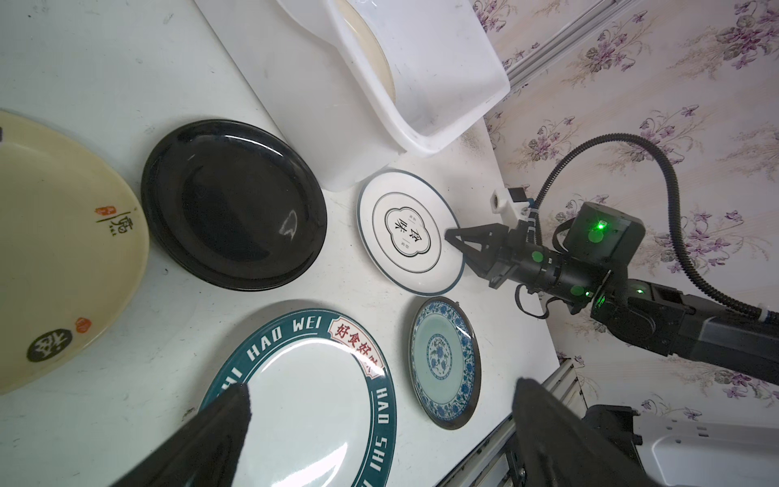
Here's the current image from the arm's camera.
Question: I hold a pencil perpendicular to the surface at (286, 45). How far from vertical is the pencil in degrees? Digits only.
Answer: 82

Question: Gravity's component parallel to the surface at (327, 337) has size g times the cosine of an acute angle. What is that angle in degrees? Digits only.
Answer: 64

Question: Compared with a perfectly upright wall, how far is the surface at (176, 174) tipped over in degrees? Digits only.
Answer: 69

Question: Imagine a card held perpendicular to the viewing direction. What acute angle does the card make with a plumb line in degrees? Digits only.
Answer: 43

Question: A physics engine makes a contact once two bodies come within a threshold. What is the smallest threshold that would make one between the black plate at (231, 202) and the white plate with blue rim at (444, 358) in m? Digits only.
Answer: 0.158

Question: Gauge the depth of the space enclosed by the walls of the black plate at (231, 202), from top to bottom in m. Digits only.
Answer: 0.014

